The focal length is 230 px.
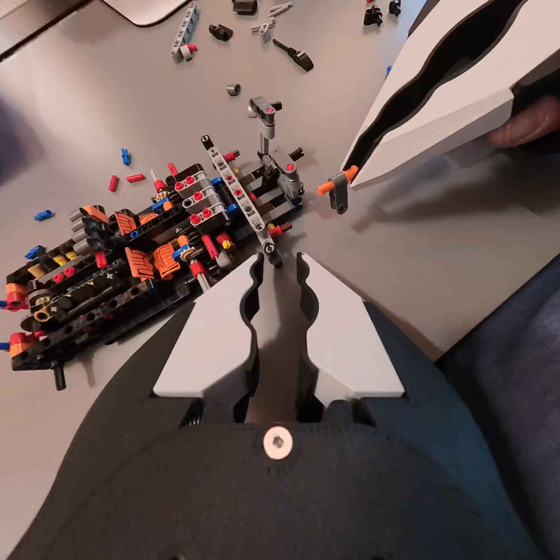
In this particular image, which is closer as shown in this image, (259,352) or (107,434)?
(107,434)

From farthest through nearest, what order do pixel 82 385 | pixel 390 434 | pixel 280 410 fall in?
pixel 82 385
pixel 280 410
pixel 390 434

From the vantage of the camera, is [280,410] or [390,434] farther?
[280,410]

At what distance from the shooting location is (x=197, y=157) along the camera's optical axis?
0.210m

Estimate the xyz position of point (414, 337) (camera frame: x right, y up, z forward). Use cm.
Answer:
(8.1, -3.5, 14.1)

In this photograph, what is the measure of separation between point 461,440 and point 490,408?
0.092 metres

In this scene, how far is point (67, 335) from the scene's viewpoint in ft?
0.479

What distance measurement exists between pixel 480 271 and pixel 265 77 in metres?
0.248

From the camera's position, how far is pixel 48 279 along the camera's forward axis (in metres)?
0.156

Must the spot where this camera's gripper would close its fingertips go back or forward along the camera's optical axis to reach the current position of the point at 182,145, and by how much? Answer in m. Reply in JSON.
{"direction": "forward", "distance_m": 0.065}

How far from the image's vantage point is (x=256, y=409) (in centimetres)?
14.3

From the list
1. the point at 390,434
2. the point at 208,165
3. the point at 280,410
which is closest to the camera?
the point at 390,434

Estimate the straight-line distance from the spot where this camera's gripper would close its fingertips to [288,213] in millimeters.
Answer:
40

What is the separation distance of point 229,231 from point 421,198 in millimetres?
139

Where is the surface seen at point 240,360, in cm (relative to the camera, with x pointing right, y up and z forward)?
(-1.2, -2.4, 7.1)

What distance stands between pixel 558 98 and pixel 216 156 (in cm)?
17.5

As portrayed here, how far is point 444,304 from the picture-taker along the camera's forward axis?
0.471 ft

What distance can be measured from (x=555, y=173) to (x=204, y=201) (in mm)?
233

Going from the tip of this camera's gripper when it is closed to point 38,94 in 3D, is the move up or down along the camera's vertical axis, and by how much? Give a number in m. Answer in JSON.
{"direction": "up", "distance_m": 0.203}

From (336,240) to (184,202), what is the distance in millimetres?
106

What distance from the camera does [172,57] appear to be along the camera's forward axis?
0.248m

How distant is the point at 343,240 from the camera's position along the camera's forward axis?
0.545 ft

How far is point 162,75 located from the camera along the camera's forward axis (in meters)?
0.251

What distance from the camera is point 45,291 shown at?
16.3 centimetres

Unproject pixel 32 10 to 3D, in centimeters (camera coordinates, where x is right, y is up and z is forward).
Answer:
(-36.0, 39.2, 34.2)

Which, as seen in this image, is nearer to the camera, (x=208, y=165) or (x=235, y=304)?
(x=235, y=304)

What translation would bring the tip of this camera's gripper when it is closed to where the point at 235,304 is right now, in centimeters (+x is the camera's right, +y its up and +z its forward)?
(-1.8, -2.5, -5.9)
